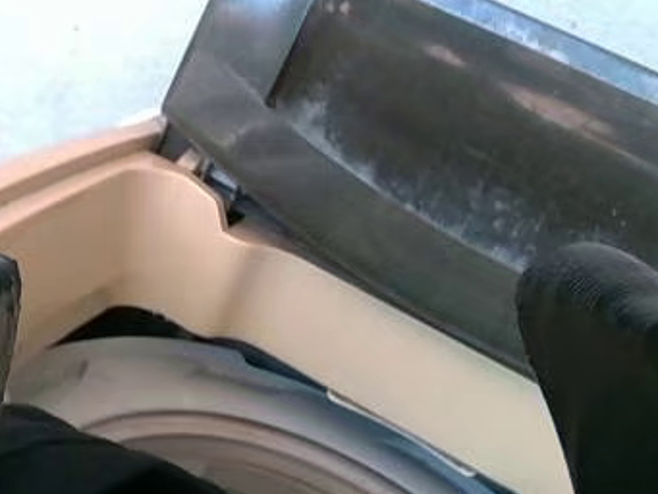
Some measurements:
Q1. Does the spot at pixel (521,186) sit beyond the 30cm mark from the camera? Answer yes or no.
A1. yes

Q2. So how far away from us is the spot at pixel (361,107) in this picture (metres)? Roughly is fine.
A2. It's about 0.44m away.

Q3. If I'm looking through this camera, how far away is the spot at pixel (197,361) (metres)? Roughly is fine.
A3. 0.47m from the camera.

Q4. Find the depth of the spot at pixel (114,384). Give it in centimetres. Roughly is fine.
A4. Maybe 43cm.

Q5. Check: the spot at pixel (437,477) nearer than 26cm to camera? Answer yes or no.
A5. no

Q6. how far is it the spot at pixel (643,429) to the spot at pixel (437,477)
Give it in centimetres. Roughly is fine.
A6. About 46cm apart.

